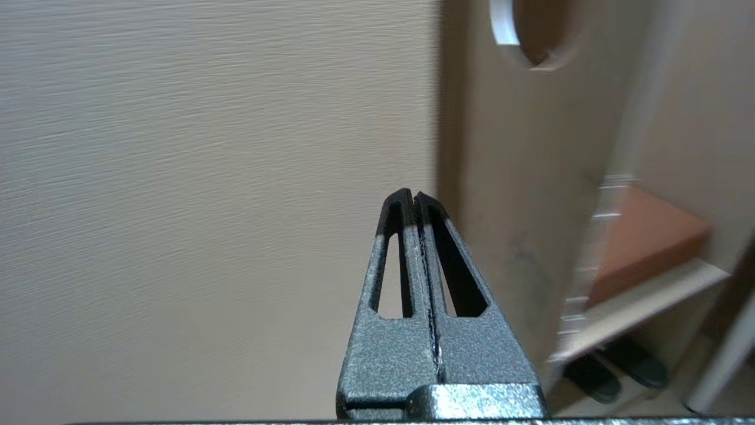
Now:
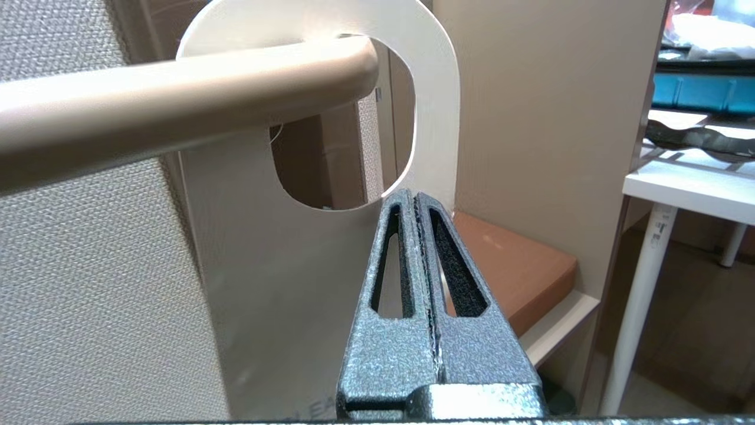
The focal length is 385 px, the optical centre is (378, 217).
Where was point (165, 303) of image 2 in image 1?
[403, 133]
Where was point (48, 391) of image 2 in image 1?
[322, 181]
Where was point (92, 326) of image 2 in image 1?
[357, 136]
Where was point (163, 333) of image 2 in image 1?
[395, 159]
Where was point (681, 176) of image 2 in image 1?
out of view
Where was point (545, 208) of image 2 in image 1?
[683, 163]
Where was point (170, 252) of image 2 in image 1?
[418, 86]
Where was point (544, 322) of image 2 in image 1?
[655, 283]
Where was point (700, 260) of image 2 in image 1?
out of view
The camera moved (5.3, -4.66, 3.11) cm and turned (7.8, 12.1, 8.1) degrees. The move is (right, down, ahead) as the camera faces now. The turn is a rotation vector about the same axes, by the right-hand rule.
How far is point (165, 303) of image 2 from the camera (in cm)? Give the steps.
Match in image 1: (403, 133)
Lens distortion: small
With the camera's turn undone = (403, 133) rotated by (-7.8, -12.1, -8.1) degrees = (313, 189)
Shift in x = 313 − 165 = 148 px
Pixels from centre = 313 − 378 = -65 px
Depth = (focal length × move right − pixels from centre × move ahead) ÷ shift = (385 × 5.3 − (-65) × 3.11) ÷ 148 = (2040.5 − (-202.15)) ÷ 148 = 2242.65 ÷ 148 = 15.2 cm
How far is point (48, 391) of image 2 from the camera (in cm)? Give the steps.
Match in image 1: (322, 181)
Lens distortion: small
With the camera's turn undone = (322, 181) rotated by (-7.8, -12.1, -8.1) degrees = (234, 248)
Shift in x = 234 − 48 = 186 px
Pixels from centre = 234 − 378 = -144 px
Depth = (focal length × move right − pixels from centre × move ahead) ÷ shift = (385 × 5.3 − (-144) × 3.11) ÷ 186 = (2040.5 − (-447.84)) ÷ 186 = 2488.34 ÷ 186 = 13.4 cm
